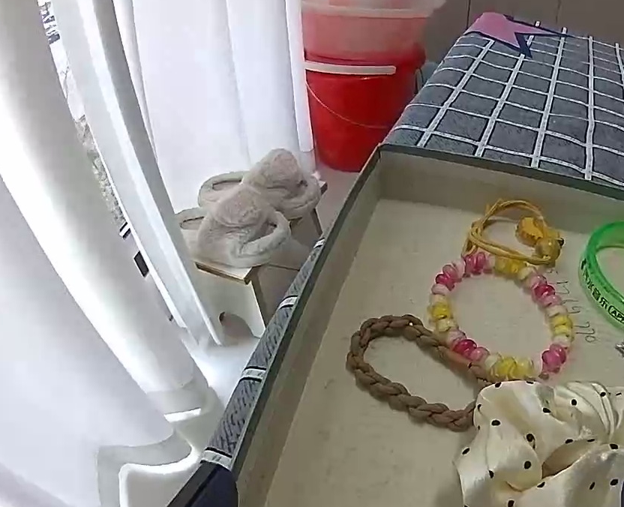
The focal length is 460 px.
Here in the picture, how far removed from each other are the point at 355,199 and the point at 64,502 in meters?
0.570

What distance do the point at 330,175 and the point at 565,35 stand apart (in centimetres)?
75.9

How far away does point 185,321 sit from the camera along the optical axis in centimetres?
87.1

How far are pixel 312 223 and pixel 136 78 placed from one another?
426 mm

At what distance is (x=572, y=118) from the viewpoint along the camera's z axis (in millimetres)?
336

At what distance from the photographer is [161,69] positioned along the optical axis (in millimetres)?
676

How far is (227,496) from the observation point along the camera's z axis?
0.096m

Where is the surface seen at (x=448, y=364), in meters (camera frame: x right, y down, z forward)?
(0.057, 0.047, 0.186)

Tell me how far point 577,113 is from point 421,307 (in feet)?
0.886

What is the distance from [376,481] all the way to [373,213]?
0.152 m

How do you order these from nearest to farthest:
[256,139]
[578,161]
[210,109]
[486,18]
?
[578,161]
[486,18]
[210,109]
[256,139]

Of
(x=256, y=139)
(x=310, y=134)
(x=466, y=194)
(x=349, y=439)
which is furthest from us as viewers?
(x=310, y=134)

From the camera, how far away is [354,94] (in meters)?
1.081

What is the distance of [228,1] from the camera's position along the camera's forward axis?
2.448ft

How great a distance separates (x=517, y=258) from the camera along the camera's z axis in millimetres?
208

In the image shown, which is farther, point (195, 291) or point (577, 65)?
point (195, 291)

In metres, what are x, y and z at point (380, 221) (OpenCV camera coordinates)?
(0.038, -0.018, 0.259)

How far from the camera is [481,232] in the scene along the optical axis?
0.235 meters

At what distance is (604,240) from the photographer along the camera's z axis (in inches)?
8.58

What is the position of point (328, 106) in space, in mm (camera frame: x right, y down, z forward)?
(28, -366, 1115)

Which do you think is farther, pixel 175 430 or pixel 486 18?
pixel 175 430

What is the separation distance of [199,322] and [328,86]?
621 millimetres
